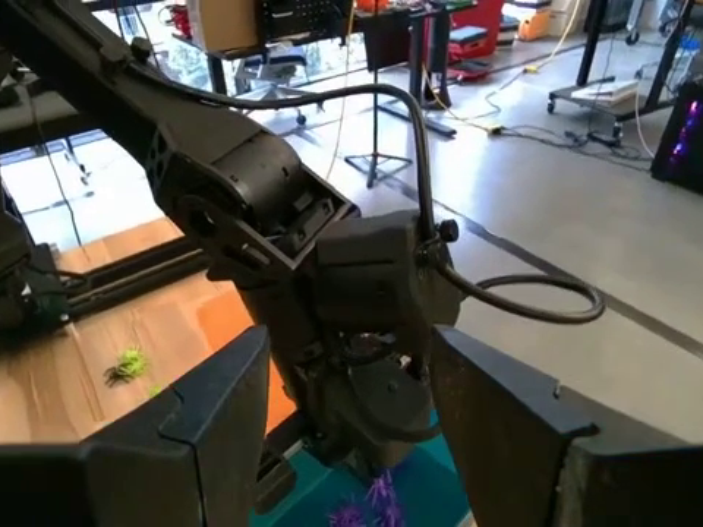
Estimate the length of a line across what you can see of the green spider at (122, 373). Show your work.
Actual size ≈ 4.6 cm
Edges: (110, 386), (141, 355)
Apparent size = √((141 − 110)² + (386 − 355)²) = 44 px
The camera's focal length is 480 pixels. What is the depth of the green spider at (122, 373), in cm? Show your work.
Depth = focal length × actual size ÷ apparent size = 480 × 4.6 ÷ 44 = 50.2 cm
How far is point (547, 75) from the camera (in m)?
3.901
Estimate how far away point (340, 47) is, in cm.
358.0
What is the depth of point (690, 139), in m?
2.314
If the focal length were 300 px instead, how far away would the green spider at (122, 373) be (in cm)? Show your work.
Depth = focal length × actual size ÷ apparent size = 300 × 4.6 ÷ 44 = 31.4 cm
